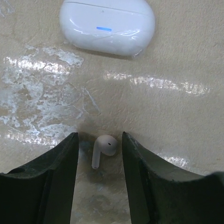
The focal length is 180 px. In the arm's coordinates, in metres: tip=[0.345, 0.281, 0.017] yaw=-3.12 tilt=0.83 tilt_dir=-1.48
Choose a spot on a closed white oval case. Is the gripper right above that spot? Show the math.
Closed white oval case: at (108, 21)
Where the gripper would land: (100, 136)
Error right in the image ≈ 0.008 m
Error up in the image ≈ 0.081 m
Image right, in the arm's axes = (cos(yaw), sin(yaw)) = (cos(-3.12), sin(-3.12)) = (-1.000, -0.022)
Image up, in the arm's axes = (-sin(yaw), cos(yaw)) = (0.022, -1.000)
Move = error right * image right + error up * image up = 0.008 * (-1.000, -0.022) + 0.081 * (0.022, -1.000) = (-0.006, -0.081) m
New position = tip + move = (0.345, 0.281) + (-0.006, -0.081) = (0.339, 0.200) m
Length of the move = sqrt((-0.006)^2 + (-0.081)^2) = 0.081 m
Lined up (within 0.02 m)? 0.081 >= 0.02, so no
